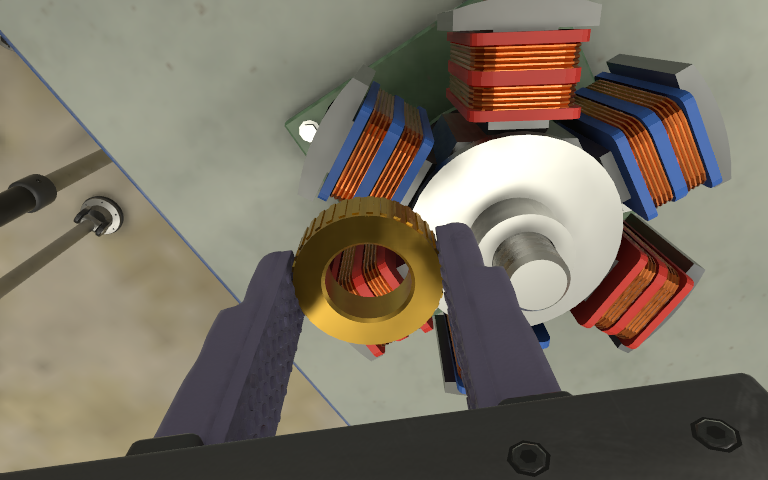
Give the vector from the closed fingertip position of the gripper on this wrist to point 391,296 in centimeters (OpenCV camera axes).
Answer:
(0.7, 1.0, 0.4)

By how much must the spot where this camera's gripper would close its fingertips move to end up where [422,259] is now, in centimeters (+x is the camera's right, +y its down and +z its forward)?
(1.6, -0.2, -1.4)

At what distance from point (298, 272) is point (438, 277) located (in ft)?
0.133

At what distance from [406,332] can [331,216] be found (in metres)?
0.043

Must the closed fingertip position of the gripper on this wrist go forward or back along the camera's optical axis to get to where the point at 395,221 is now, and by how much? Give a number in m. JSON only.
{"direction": "back", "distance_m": 0.019}

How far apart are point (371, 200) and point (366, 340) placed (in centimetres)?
4.4

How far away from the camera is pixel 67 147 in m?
1.125

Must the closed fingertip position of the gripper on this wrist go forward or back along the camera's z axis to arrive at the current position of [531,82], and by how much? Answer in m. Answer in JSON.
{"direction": "forward", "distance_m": 0.026}

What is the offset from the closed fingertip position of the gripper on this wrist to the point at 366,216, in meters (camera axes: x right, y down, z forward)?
(0.000, -0.014, -0.020)

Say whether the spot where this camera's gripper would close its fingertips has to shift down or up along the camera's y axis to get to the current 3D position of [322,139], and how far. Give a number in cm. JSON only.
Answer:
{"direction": "up", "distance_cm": 4.9}

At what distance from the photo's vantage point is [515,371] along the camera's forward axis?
0.085 metres

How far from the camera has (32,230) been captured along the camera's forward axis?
121.6cm

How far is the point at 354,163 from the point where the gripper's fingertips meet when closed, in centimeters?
5.6

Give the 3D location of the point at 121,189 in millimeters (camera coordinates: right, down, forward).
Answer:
(-631, -121, 1168)

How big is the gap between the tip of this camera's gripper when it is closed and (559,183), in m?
0.094

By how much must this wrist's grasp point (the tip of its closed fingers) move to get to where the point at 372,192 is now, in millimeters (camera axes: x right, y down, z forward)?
(0, -27, 45)

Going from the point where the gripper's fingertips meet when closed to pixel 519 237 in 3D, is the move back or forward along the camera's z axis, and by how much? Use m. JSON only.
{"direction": "forward", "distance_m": 0.032}

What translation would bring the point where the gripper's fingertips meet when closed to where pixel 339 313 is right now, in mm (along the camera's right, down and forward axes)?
(-9, 14, -5)

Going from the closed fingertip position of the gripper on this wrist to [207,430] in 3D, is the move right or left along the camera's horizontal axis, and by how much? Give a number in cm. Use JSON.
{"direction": "left", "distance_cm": 2.7}

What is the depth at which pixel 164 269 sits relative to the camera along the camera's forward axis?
1.262 metres
